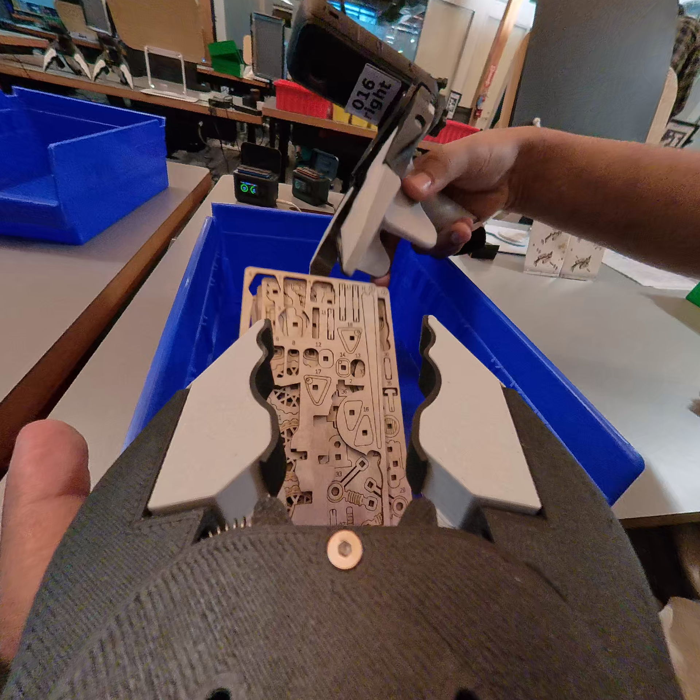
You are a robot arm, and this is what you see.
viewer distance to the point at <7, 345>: 226 mm.
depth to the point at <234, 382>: 93 mm.
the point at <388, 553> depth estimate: 50 mm.
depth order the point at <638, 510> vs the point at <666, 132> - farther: The point at <666, 132>.
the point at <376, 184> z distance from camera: 166 mm.
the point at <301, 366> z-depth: 172 mm.
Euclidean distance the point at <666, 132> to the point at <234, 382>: 4297 mm.
